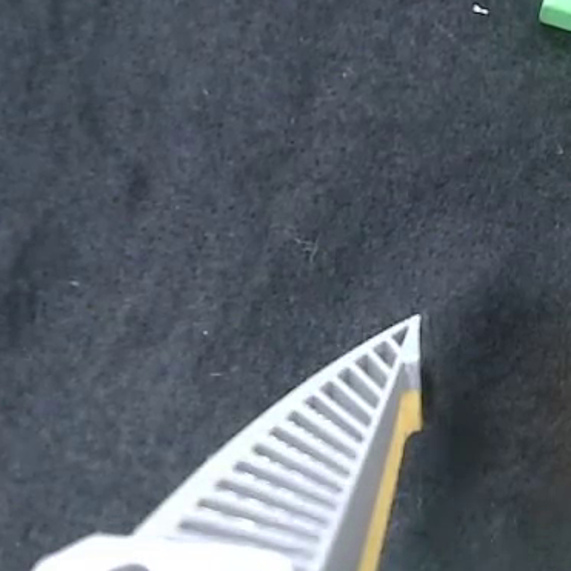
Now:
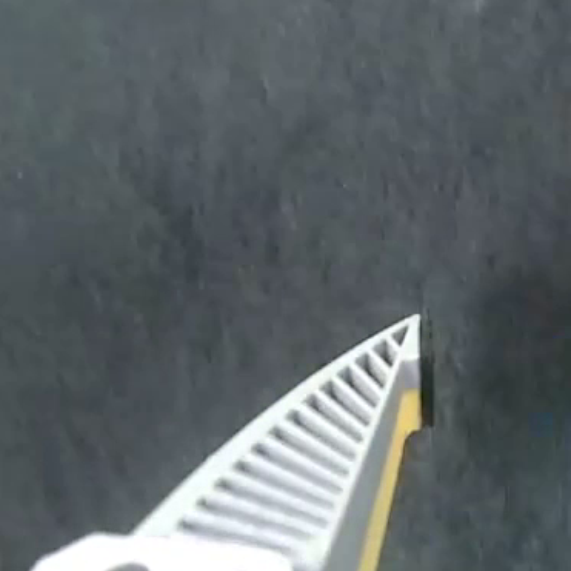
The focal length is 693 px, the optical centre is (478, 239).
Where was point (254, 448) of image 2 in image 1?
on the gripper
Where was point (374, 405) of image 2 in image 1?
on the gripper
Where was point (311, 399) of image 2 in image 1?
on the gripper
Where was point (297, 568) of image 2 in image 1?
on the gripper
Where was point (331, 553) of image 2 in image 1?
on the gripper
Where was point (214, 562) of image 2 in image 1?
on the gripper
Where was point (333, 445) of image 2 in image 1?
on the gripper
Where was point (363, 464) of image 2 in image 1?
on the gripper
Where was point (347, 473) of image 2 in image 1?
on the gripper
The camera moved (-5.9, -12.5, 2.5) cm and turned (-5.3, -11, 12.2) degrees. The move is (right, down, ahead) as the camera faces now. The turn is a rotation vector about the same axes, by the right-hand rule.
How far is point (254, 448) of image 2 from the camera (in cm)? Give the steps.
Match in image 1: it moves with the camera, so can't triangulate
Estimated depth ≈ 9.5 cm
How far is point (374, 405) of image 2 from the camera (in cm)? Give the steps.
Match in image 1: it moves with the camera, so can't triangulate
Estimated depth ≈ 10.8 cm
